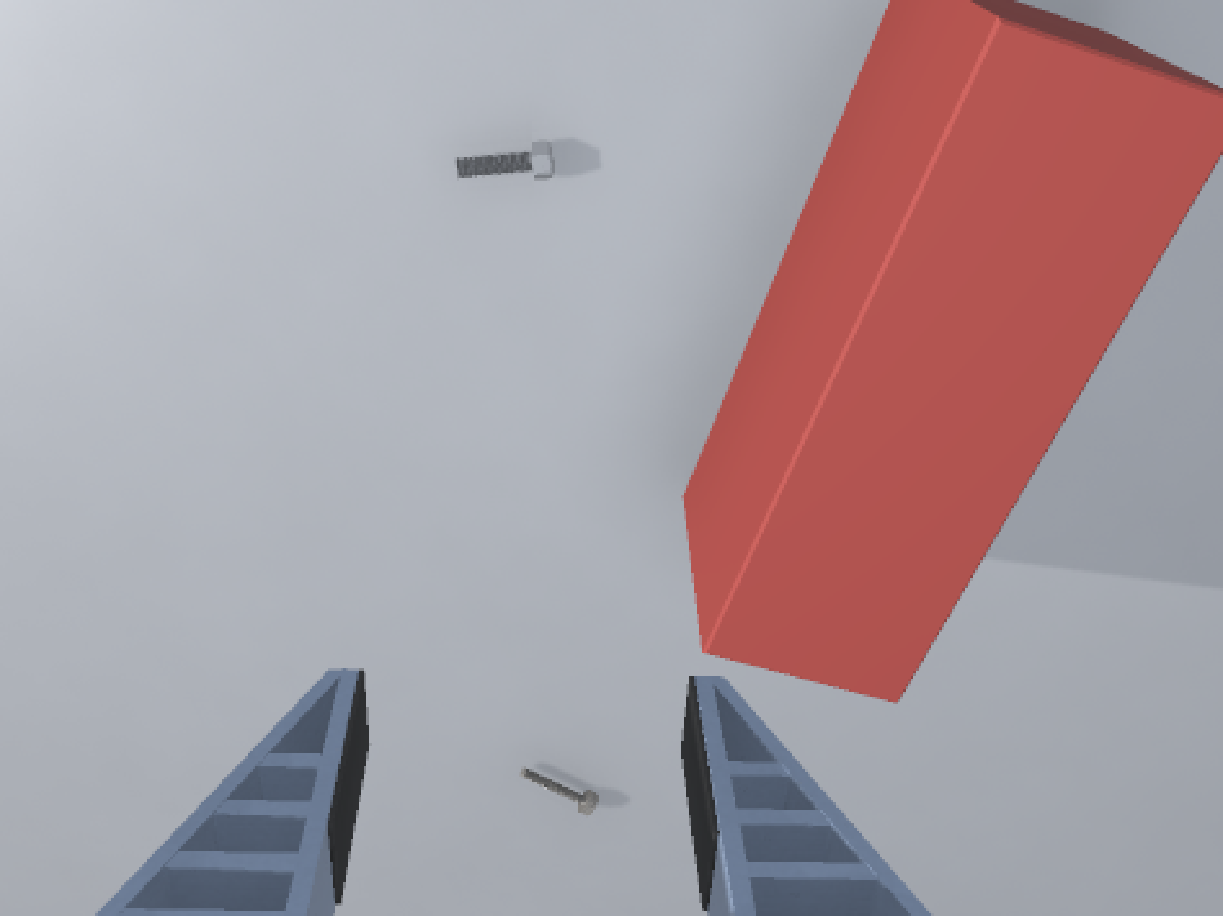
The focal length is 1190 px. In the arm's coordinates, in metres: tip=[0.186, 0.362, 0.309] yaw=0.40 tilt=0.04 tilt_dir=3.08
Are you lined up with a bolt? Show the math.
Bolt: pixel (509, 163)
Where the gripper would land: (566, 173)
Error right in the image ≈ -0.016 m
Error up in the image ≈ 0.005 m
Image right, in the arm's axes = (cos(yaw), sin(yaw)) = (cos(0.40), sin(0.40)) = (0.921, 0.389)
Image up, in the arm's axes = (-sin(yaw), cos(yaw)) = (-0.389, 0.921)
Move = error right × image right + error up × image up = -0.016 × (0.921, 0.389) + 0.005 × (-0.389, 0.921) = (-0.017, -0.002) m
Target = tip + move = (0.186, 0.362) + (-0.017, -0.002) = (0.169, 0.360) m
Distance to move = √((-0.017)² + (-0.002)²) = 0.017 m
Lined up (within 0.02 m)? 0.017 < 0.02, so yes
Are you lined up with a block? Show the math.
Block: pixel (935, 323)
Where the gripper would land: (566, 173)
Error right in the image ≈ 0.087 m
Error up in the image ≈ -0.007 m
Image right, in the arm's axes = (cos(yaw), sin(yaw)) = (cos(0.40), sin(0.40)) = (0.921, 0.389)
Image up, in the arm's axes = (-sin(yaw), cos(yaw)) = (-0.389, 0.921)
Move = error right × image right + error up × image up = 0.087 × (0.921, 0.389) + (-0.007) × (-0.389, 0.921) = (0.083, 0.027) m
Target = tip + move = (0.186, 0.362) + (0.083, 0.027) = (0.269, 0.389) m
Distance to move = √(0.083² + 0.027²) = 0.087 m
Lined up (within 0.02 m)? 0.087 ≥ 0.02, so no
